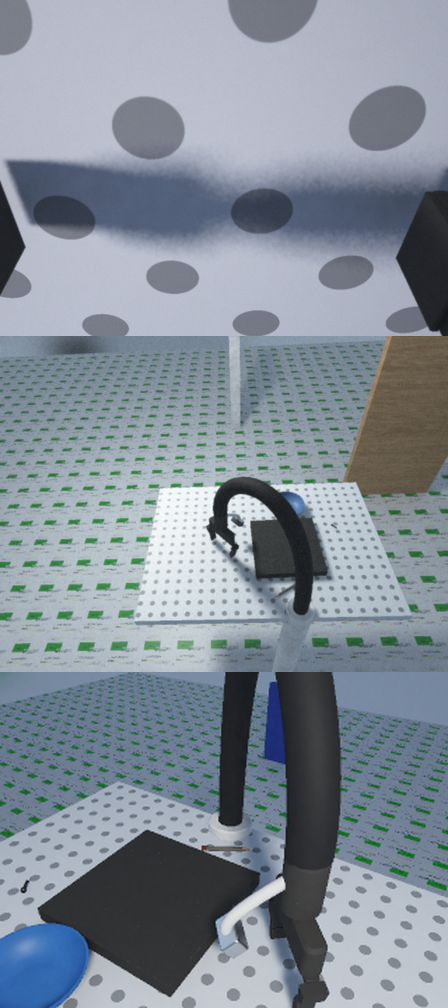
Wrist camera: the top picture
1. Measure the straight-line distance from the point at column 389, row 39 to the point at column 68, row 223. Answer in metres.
0.095 metres
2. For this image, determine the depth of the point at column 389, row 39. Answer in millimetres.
84 millimetres
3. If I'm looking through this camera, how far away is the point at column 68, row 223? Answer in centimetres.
11.3 centimetres
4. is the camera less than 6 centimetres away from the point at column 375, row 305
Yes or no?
no
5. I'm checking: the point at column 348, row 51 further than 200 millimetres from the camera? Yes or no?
no
